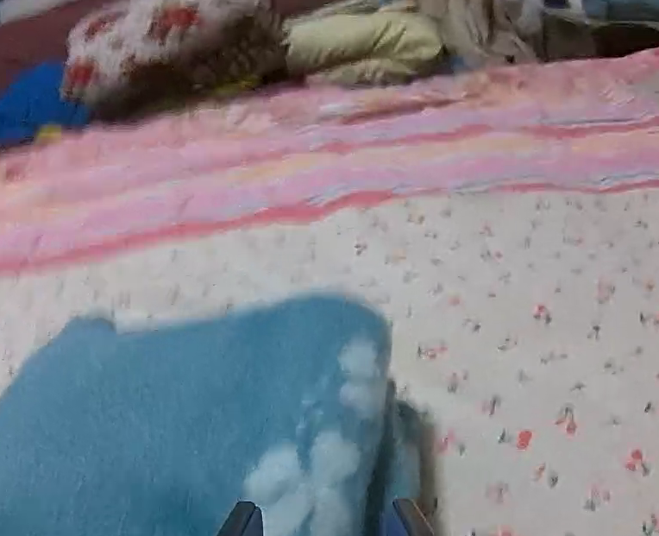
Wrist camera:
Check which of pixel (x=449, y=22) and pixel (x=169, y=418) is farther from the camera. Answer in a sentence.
It would be pixel (x=449, y=22).
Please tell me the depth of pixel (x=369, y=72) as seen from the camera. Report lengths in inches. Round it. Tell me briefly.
Roughly 63 inches from the viewpoint.
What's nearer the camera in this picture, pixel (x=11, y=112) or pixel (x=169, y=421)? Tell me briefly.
Closer: pixel (x=169, y=421)
